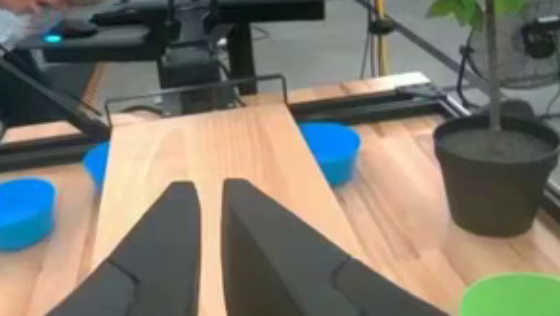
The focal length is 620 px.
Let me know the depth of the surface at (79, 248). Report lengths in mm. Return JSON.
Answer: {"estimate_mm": 731}
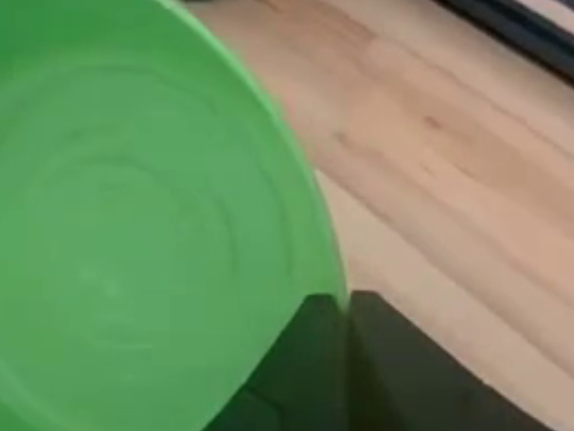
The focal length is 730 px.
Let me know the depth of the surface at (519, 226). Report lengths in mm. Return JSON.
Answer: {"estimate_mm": 416}
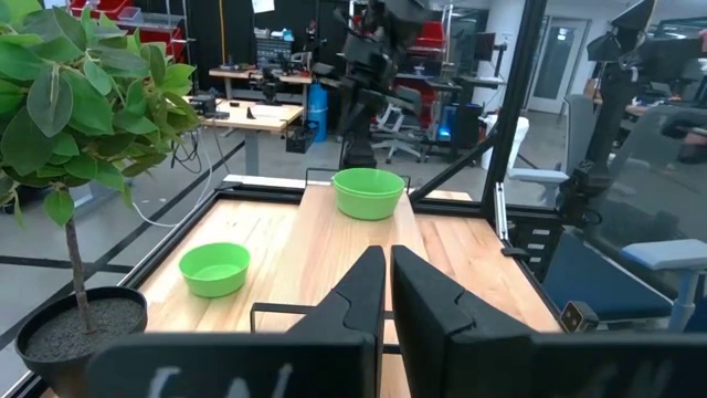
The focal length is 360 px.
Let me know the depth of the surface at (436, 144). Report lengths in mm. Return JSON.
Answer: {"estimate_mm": 3591}
